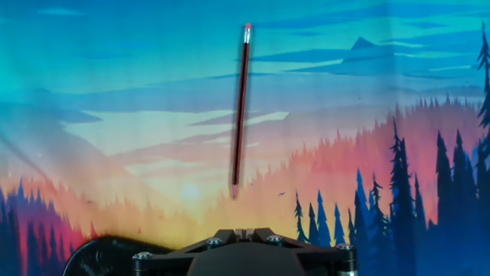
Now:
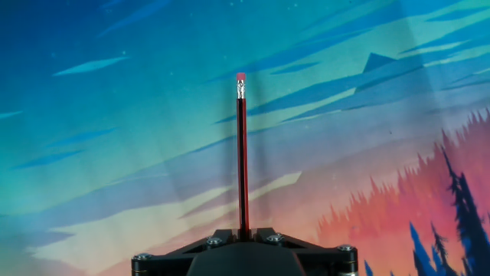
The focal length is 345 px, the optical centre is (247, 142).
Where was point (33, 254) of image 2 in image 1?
[64, 127]
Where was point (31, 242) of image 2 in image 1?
[63, 118]
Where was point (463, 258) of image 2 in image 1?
[390, 204]
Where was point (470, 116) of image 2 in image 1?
[418, 99]
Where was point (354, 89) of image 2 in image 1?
[341, 60]
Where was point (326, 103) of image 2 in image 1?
[319, 65]
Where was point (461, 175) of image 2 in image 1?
[402, 139]
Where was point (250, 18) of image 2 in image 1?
out of view
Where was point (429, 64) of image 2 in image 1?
[398, 54]
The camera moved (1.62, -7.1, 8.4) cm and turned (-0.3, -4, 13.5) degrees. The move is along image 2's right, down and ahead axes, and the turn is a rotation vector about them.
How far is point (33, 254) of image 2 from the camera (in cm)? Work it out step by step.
In image 1: (64, 127)
Lens distortion: small
With the camera's turn undone = (64, 127) rotated by (0.3, 4, -13.5) degrees = (95, 165)
Disparity in y = 165 - 254 = -89 px
Pixels from centre = 165 - 142 = 23 px
Depth = (focal length * move down - pixels from centre * move ahead) / disparity = (345 * (-7.1) - 23 * 8.4) / (-89) = (-2449.5 - 193.2) / (-89) = -2642.7 / (-89) = 29.7 cm
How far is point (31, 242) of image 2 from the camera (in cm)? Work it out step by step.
In image 1: (63, 118)
Lens distortion: small
With the camera's turn undone = (63, 118) rotated by (0.3, 4, -13.5) degrees = (92, 156)
Disparity in y = 156 - 242 = -86 px
Pixels from centre = 156 - 142 = 14 px
Depth = (focal length * move down - pixels from centre * move ahead) / disparity = (345 * (-7.1) - 14 * 8.4) / (-86) = (-2449.5 - 117.6) / (-86) = -2567.1 / (-86) = 29.8 cm
